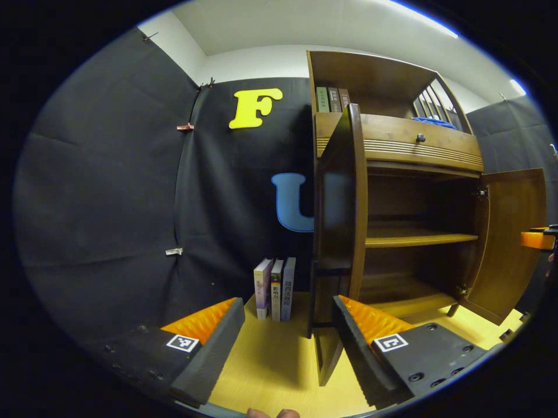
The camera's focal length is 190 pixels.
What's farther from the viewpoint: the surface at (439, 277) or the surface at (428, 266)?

The surface at (428, 266)

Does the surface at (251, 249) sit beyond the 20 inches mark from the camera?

Yes

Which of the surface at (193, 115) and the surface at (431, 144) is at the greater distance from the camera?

The surface at (193, 115)

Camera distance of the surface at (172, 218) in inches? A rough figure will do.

Approx. 32 inches

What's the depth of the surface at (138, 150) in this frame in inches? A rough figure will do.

Approx. 22 inches

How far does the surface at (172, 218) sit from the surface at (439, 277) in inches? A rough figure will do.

Approx. 51 inches

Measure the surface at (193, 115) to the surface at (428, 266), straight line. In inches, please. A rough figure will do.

Approx. 61 inches

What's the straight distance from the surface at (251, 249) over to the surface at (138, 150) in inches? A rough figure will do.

Approx. 29 inches

